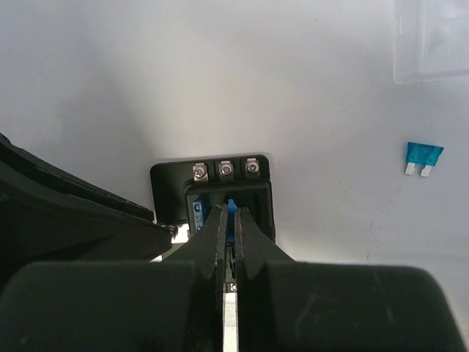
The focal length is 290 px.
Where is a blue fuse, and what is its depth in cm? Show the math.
Position in the image: (421, 154)
Endpoints: (406, 157), (436, 162)
Span in the image = sqrt((436 - 406)**2 + (162 - 157)**2) = 30 px
Physical span ~ 1.8 cm
Depth = focal length * physical span / span in the image = 290 * 1.8 / 30 = 17.4 cm
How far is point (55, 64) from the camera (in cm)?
16.7
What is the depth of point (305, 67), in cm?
16.5
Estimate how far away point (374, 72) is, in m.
0.165
